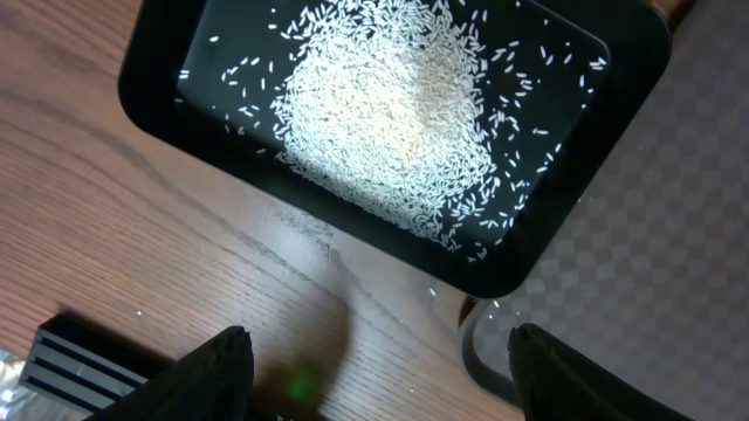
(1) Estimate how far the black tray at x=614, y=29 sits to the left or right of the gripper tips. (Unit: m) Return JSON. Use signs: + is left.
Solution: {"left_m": -0.140}
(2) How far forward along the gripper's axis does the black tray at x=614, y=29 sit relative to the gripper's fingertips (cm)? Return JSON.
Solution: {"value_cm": 17.6}
